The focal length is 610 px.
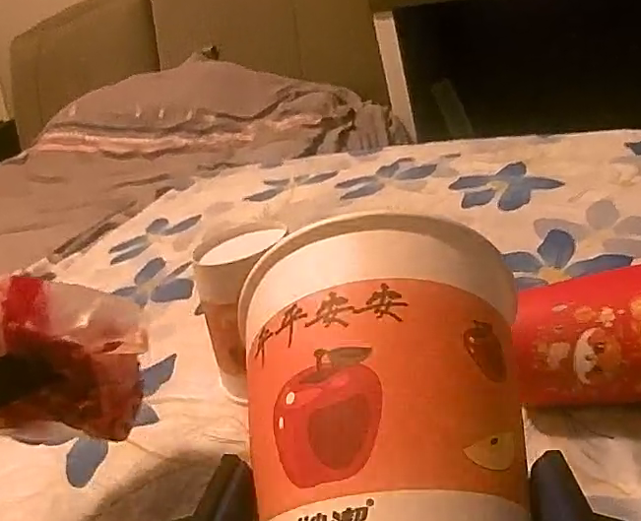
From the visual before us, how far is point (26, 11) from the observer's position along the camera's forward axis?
8.033ft

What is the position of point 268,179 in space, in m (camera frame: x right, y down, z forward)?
(-0.061, -0.093, 0.697)

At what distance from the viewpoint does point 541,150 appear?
57.0 cm

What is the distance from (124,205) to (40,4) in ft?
6.100

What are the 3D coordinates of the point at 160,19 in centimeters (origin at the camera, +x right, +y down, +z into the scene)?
(-58.1, -86.4, 201.1)

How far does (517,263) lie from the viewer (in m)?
0.386

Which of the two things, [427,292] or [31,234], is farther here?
[31,234]

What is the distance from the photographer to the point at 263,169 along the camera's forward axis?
29.12 inches

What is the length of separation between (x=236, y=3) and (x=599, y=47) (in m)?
1.122

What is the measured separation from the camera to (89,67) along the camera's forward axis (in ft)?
7.182

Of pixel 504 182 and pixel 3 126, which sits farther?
pixel 3 126

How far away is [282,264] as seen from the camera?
13.3 cm

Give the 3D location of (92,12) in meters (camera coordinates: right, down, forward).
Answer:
(-0.923, -0.996, 2.171)

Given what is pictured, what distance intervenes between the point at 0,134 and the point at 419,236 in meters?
2.939

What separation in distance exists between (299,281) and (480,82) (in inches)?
63.84

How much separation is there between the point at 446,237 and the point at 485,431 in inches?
1.72

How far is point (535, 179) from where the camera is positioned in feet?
1.667

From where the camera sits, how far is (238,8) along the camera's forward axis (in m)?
1.841

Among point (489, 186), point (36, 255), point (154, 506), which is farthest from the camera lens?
point (36, 255)

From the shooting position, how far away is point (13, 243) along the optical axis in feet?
4.182

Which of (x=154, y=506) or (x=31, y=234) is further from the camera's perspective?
(x=31, y=234)

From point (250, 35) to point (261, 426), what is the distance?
6.185 feet

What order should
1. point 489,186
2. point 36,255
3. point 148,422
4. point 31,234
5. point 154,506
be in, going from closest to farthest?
point 154,506 < point 148,422 < point 489,186 < point 36,255 < point 31,234
